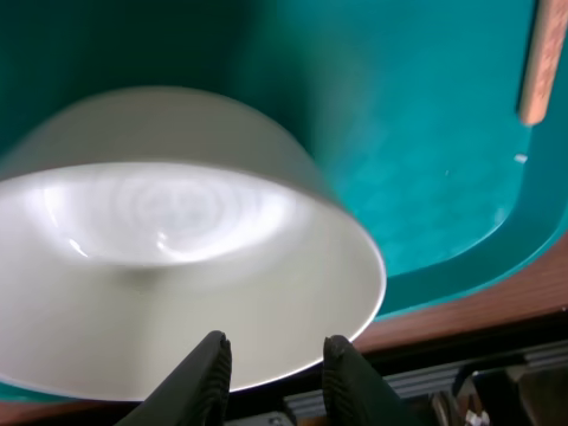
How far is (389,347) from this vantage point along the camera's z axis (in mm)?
269

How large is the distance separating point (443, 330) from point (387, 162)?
17.4 centimetres

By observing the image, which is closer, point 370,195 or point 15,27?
point 15,27

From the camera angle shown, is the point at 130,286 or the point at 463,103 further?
the point at 130,286

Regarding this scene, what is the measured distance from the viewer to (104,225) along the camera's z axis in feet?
0.419

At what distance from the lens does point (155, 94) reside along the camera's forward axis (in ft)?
0.323

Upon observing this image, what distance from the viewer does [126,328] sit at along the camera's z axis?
14.1cm

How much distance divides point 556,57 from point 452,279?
11.2 cm

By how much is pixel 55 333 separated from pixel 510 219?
0.186 m

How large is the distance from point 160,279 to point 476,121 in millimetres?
128

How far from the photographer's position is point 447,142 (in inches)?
5.28

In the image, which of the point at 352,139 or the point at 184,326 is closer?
the point at 352,139

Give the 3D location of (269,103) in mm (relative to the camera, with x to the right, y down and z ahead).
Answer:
(-4, -32, 113)

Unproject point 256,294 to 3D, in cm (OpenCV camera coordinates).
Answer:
(-1.1, 3.1, 14.8)

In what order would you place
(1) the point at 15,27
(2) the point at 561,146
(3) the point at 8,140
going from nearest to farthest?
(1) the point at 15,27
(3) the point at 8,140
(2) the point at 561,146

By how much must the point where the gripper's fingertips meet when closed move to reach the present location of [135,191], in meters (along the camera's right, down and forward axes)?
(-0.044, -0.041, 0.024)

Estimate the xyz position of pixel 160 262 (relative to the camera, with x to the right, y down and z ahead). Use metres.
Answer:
(-0.048, 0.019, 0.147)

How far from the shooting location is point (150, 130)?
0.081 meters

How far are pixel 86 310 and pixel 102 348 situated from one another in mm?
15

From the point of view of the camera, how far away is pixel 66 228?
12.4 cm

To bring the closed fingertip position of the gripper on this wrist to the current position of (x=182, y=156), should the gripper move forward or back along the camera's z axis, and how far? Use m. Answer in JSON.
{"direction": "back", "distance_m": 0.021}

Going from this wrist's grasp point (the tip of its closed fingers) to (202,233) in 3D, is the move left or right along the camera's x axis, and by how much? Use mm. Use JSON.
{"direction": "left", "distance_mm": 27}

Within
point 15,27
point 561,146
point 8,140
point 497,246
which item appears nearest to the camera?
point 15,27

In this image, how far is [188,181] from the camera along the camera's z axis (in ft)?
0.389

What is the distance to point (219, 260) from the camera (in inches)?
5.93

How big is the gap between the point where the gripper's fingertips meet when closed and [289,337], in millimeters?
46

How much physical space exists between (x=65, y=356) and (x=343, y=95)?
0.123 metres
